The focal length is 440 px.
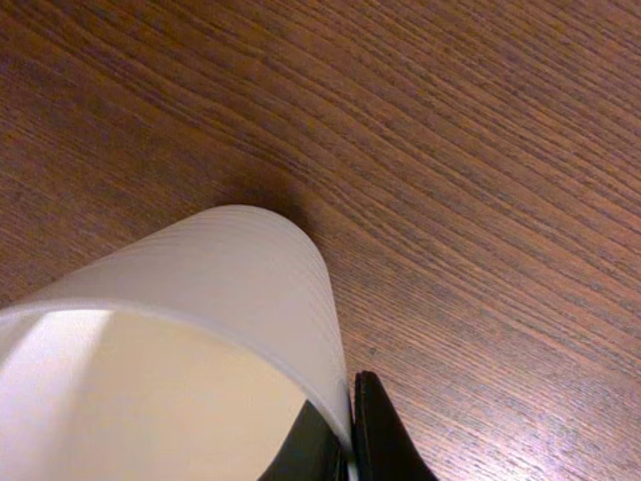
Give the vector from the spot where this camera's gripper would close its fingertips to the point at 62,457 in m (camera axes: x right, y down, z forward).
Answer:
(-0.068, 0.018, 0.013)

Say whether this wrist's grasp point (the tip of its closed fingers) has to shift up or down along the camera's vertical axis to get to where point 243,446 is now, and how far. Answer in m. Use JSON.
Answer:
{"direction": "down", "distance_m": 0.026}

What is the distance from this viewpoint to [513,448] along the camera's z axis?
160mm

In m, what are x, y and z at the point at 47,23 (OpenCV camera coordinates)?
(-0.088, -0.070, 0.147)

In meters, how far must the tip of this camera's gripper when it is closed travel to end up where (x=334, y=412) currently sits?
0.025

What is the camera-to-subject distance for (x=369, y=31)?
135 millimetres

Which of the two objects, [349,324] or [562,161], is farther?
[349,324]

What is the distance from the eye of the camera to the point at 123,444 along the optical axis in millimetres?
118

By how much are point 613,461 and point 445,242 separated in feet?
0.359

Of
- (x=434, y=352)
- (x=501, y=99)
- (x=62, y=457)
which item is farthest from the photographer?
(x=434, y=352)

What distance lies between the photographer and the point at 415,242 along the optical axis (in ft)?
0.484

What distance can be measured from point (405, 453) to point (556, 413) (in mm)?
127

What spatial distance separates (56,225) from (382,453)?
0.149 metres

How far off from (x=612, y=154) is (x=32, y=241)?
8.01 inches

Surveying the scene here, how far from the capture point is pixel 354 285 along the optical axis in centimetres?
15.3

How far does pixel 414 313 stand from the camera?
15.3cm

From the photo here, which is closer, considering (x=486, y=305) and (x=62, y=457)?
(x=62, y=457)

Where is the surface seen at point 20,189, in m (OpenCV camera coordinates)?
(-0.106, -0.018, 0.160)

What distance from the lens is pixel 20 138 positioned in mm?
156

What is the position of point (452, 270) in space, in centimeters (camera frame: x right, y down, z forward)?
(4.6, 1.0, 14.8)

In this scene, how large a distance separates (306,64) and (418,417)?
0.433ft

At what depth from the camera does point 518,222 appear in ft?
0.466

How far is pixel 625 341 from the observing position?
0.146 metres

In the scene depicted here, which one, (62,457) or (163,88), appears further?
(163,88)

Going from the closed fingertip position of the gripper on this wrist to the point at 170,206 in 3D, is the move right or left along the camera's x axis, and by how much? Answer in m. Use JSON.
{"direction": "left", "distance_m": 0.058}

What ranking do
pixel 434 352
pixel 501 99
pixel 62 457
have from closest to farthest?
pixel 62 457 < pixel 501 99 < pixel 434 352

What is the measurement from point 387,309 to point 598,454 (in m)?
0.100
